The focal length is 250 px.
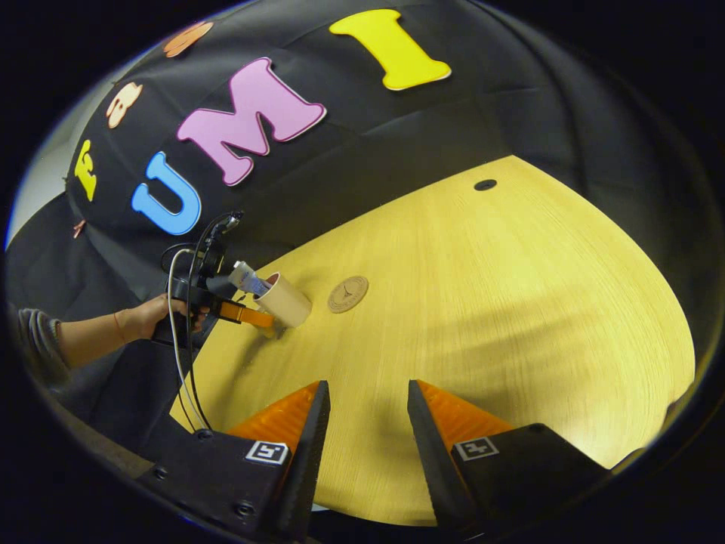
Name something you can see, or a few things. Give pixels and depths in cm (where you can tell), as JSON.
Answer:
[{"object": "cable", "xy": [177, 363]}, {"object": "cup", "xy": [285, 302], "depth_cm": 43.2}, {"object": "coaster", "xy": [348, 293], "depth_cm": 42.7}]

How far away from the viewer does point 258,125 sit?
47.8 centimetres

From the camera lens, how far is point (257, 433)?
0.083 m

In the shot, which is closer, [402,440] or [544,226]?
[402,440]

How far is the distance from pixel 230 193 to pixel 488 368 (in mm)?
782

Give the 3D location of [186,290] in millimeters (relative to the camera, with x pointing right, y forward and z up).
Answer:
(-253, 281, -28)

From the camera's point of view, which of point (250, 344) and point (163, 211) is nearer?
point (250, 344)

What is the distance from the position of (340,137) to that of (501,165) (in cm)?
42.0

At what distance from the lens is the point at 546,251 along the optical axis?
248 millimetres

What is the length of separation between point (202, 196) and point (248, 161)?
22.1 cm

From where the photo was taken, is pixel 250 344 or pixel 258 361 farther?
pixel 250 344

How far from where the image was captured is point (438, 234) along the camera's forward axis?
1.345 ft

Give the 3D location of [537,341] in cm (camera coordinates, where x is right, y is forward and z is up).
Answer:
(16.9, 18.0, -7.4)

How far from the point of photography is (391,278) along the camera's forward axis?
1.276 ft

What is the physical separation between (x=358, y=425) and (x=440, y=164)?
0.668 meters

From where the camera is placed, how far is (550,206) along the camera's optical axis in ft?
0.970

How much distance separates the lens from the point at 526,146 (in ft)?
1.537

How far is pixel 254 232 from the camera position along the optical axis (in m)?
0.757
